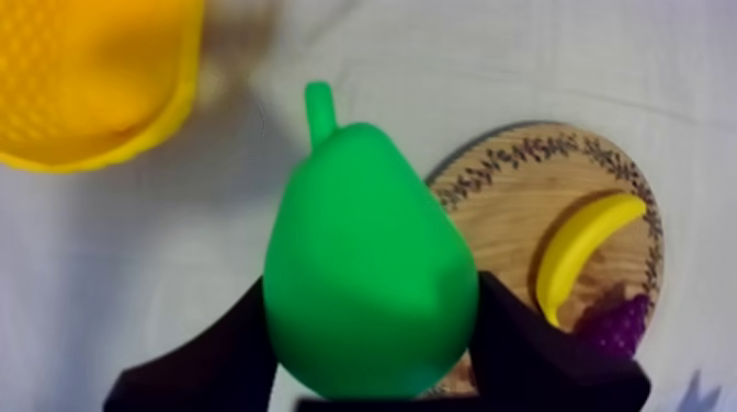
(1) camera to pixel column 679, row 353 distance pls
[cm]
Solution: 46cm
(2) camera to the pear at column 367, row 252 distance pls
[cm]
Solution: 11cm
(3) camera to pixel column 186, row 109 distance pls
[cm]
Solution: 24cm
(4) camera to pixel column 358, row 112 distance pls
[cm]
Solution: 35cm
